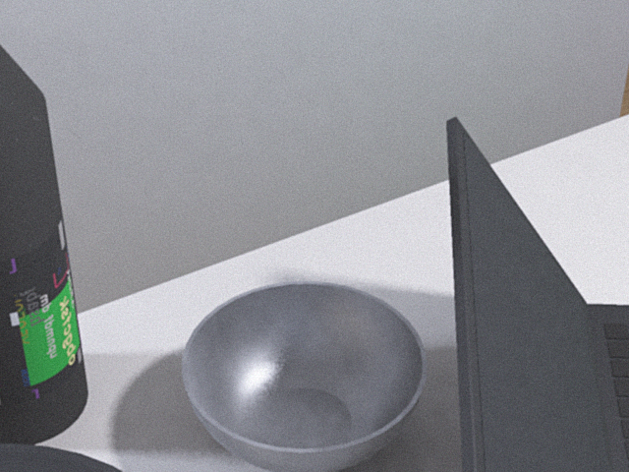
### Please report the distance between the lens and the bowl at x=304, y=375. Answer in cm. Just the number.
90.5

### Compute the depth of pixel x=290, y=330 in camera coordinates. Answer in cm. Just the number.
90.9

### Given pixel x=477, y=298 and pixel x=64, y=397, return the one farther from the camera.
pixel x=64, y=397

### Estimate the distance that separates the bowl at x=304, y=375 and pixel x=470, y=261. Answer in cm. Just the number.
19.6

### depth from camera for pixel x=101, y=287
Answer in cm. Just the number.
144.3

### What's the distance to pixel x=257, y=117 from the camera position? Answer in cm. Just the number.
142.5

